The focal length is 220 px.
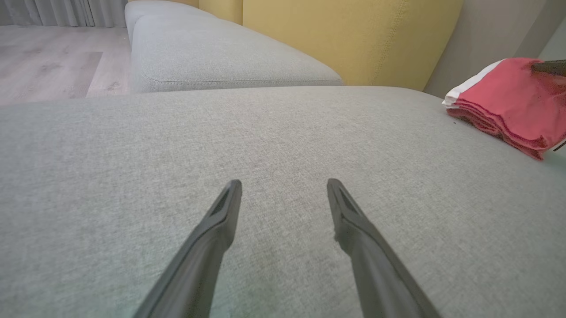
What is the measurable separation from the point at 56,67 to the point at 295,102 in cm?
181.7

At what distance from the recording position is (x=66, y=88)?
1.050 meters

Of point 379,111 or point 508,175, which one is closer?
point 508,175

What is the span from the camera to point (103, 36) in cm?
204.3

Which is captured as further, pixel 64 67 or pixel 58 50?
pixel 58 50

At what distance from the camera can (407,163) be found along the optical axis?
0.639 feet

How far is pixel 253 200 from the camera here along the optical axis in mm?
133

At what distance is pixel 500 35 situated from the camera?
0.590 meters

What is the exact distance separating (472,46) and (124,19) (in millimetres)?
3435

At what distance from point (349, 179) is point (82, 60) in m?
2.034

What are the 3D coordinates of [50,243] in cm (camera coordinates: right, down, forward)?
(-10.8, 3.4, 9.4)

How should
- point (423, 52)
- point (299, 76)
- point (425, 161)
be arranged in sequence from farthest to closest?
point (423, 52), point (299, 76), point (425, 161)

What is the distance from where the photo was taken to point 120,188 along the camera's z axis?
0.409 feet

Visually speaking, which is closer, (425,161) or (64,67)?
(425,161)

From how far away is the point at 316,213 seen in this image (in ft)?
0.434

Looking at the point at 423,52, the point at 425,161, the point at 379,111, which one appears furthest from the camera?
the point at 423,52

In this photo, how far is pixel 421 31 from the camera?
0.594m

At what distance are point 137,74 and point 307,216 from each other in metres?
0.543

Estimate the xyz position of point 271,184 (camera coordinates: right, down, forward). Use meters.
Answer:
(-0.008, 0.010, 0.145)

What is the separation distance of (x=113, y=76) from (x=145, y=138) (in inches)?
59.27

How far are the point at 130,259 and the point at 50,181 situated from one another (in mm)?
81

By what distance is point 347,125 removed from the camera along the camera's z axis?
23.5 cm

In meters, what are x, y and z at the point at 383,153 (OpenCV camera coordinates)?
(0.092, -0.014, 0.199)
